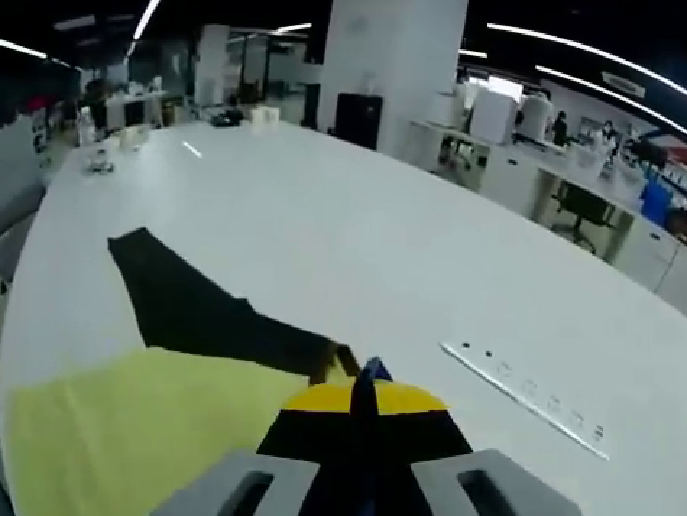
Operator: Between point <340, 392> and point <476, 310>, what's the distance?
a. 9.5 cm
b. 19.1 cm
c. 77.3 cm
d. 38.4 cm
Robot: d.
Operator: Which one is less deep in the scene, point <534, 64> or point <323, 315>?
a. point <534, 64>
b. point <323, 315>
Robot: b.
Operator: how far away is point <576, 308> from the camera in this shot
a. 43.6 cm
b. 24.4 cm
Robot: a.
